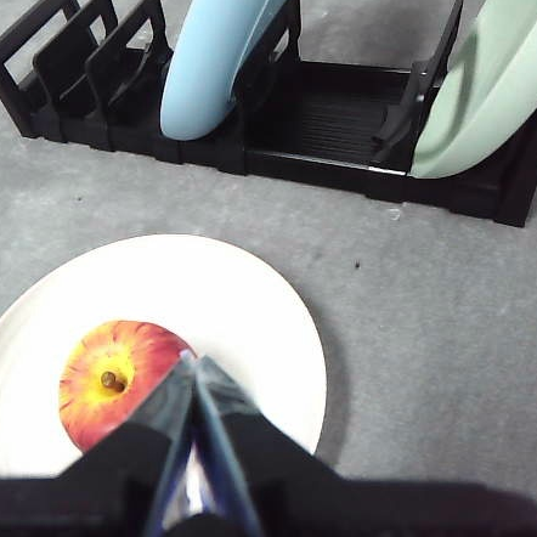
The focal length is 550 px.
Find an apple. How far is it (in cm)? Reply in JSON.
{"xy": [122, 359], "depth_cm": 25.0}
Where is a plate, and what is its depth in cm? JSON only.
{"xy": [203, 288], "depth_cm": 33.2}
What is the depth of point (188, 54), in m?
0.285
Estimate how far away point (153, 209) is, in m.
0.398
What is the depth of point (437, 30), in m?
0.451
